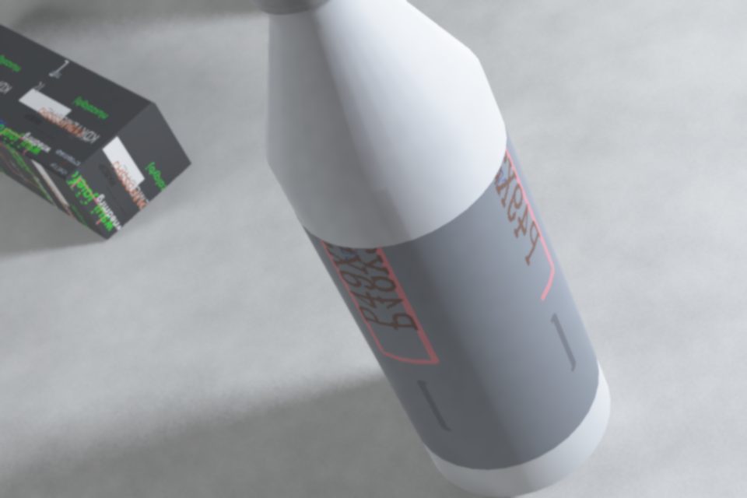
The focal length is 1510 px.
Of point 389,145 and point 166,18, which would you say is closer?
point 389,145

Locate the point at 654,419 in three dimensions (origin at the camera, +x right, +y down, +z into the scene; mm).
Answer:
(86, 52, 462)

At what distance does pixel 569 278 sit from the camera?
0.514 metres

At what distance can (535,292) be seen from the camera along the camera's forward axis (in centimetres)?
41.5

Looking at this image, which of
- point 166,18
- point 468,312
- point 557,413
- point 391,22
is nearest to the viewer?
point 391,22

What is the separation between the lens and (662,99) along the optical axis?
55.7cm

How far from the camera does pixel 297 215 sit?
0.397 metres

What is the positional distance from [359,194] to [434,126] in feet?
0.082

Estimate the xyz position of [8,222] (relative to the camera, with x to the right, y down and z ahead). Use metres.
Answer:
(-0.156, -0.012, 0.648)

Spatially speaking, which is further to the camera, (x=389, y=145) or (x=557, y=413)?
(x=557, y=413)

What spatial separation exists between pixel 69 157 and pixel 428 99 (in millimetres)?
268

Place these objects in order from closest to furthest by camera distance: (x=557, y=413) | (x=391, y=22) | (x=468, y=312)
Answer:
(x=391, y=22), (x=468, y=312), (x=557, y=413)

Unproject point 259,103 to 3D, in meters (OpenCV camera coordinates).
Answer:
(-0.048, -0.062, 0.643)

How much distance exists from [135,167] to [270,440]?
0.152 metres

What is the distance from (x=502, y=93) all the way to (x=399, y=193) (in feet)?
0.752

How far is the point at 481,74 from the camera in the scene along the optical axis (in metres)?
0.384

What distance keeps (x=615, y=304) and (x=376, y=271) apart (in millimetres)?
133

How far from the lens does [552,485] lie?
1.507 ft

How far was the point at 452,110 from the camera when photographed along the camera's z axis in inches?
14.61

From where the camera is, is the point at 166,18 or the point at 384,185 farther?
the point at 166,18

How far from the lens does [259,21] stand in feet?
2.247

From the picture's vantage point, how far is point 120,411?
546mm

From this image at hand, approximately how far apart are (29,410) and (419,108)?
0.259 metres
